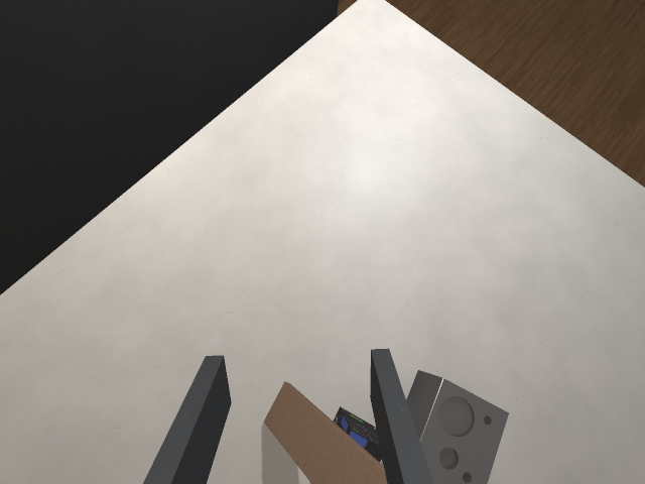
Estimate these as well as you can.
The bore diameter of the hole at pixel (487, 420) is 0.007 m.
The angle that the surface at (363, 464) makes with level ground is 56°.
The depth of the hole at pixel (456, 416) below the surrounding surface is 0.005 m.
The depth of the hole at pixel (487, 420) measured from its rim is 0.007 m.
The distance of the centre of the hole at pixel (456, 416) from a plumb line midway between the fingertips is 0.151 m.
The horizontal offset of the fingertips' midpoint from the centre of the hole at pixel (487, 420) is 0.178 m.
